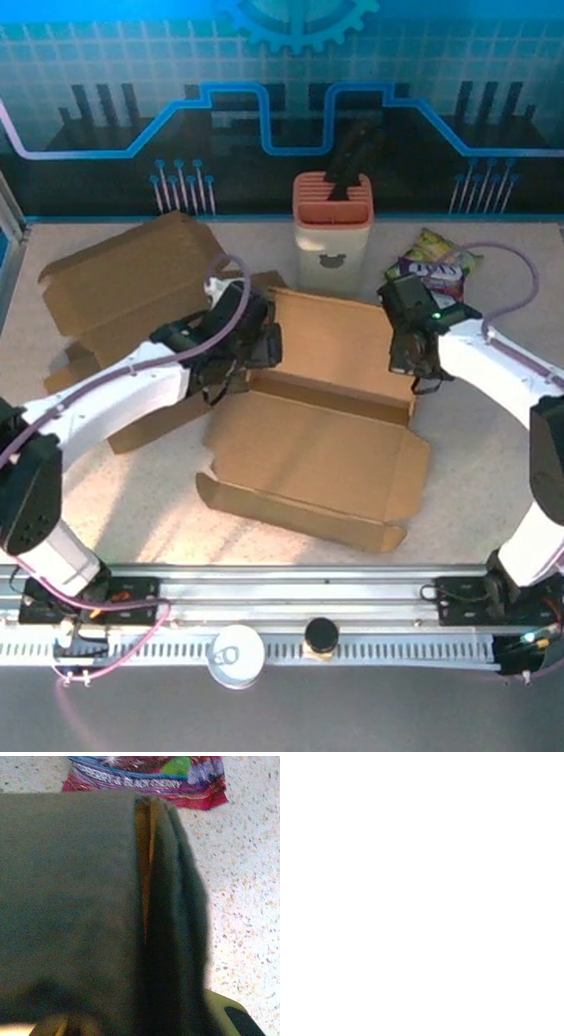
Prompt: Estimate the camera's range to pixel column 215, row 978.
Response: 0.17 m

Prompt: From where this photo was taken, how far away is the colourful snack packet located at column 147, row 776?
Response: 0.15 m

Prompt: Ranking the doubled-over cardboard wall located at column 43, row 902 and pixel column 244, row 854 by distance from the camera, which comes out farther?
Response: pixel column 244, row 854

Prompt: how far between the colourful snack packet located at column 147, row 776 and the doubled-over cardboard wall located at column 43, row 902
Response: 0.11 m

